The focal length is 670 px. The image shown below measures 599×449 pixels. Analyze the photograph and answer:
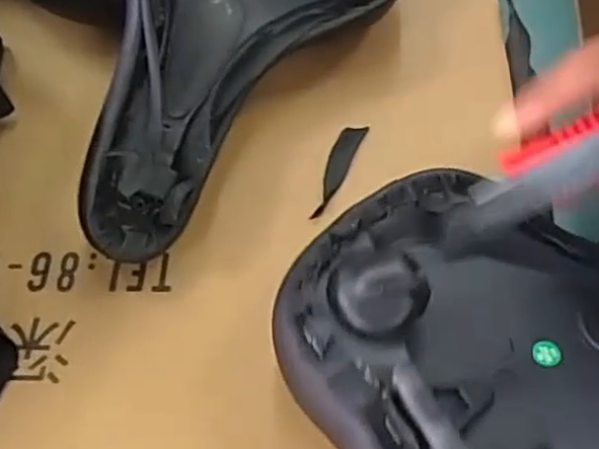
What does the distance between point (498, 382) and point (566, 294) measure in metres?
0.051

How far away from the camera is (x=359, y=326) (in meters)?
0.243

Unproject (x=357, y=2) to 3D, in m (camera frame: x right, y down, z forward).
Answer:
(0.030, -0.114, 0.334)

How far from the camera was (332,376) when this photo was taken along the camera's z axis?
239mm

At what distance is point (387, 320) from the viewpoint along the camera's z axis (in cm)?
24.1

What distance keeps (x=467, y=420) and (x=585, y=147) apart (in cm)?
11.2

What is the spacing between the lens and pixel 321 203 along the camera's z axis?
32.7 centimetres

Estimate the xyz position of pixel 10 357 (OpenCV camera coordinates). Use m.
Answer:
(-0.121, 0.055, 0.297)

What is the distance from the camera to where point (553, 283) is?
27.1 cm

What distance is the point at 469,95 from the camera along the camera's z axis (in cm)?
35.7

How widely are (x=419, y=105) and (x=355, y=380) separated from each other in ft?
0.572

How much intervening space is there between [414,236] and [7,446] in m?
0.184

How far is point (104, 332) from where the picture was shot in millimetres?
306

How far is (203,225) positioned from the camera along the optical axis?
12.86 inches

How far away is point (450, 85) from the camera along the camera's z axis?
363 millimetres

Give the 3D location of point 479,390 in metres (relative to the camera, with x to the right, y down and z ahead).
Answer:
(0.065, 0.059, 0.242)

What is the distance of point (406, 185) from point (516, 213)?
0.150 ft

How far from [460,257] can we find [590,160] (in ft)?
0.211
